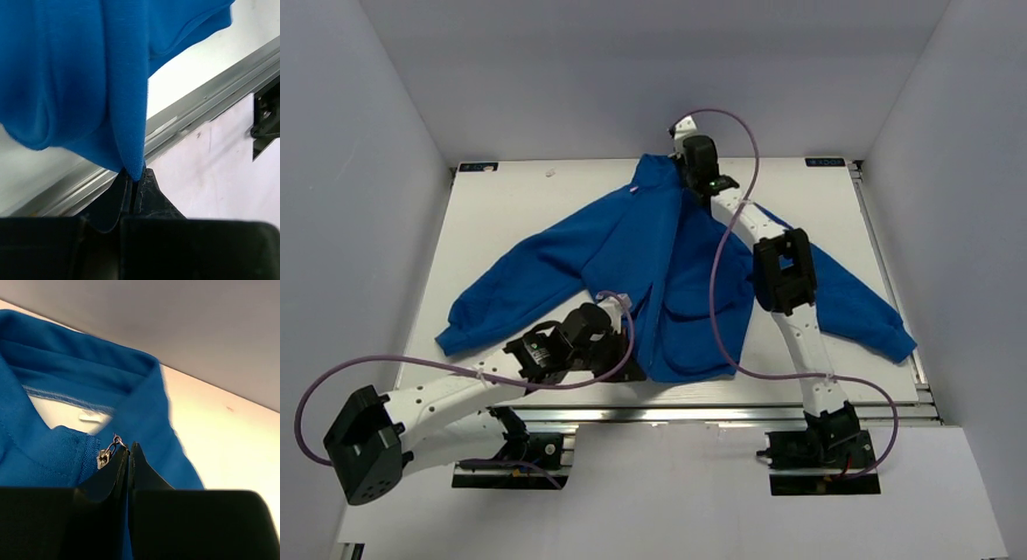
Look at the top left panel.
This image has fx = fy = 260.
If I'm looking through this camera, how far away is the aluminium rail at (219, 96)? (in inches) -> I'd say 12.3 in.
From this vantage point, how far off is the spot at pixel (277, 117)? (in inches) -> 15.7 in from the camera.
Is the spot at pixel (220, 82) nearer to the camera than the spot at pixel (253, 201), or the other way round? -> It's the spot at pixel (220, 82).
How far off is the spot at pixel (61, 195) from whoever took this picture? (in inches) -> I'd estimate 8.8 in.
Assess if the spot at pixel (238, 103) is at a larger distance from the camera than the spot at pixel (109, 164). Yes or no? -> Yes.
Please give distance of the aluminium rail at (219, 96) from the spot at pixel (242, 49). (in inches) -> That's roughly 2.5 in.
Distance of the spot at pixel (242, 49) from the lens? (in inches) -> 12.3 in, roughly.
